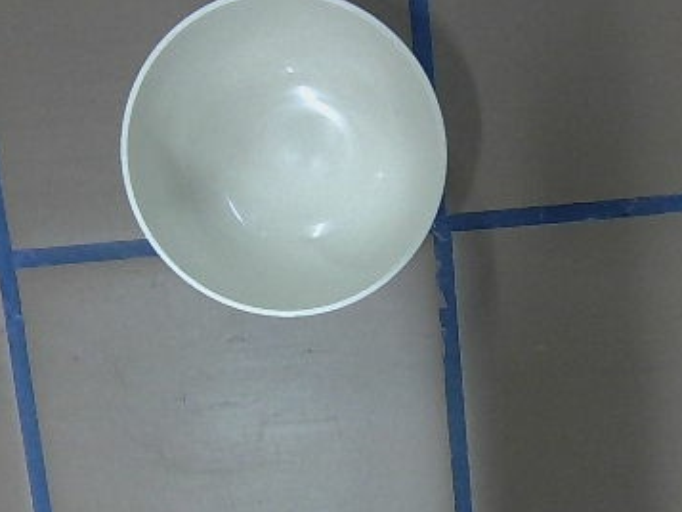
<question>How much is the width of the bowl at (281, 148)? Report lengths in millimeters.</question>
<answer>Around 151 mm, I'd say.</answer>
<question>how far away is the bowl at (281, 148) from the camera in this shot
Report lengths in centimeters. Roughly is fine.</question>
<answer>47 cm from the camera.</answer>
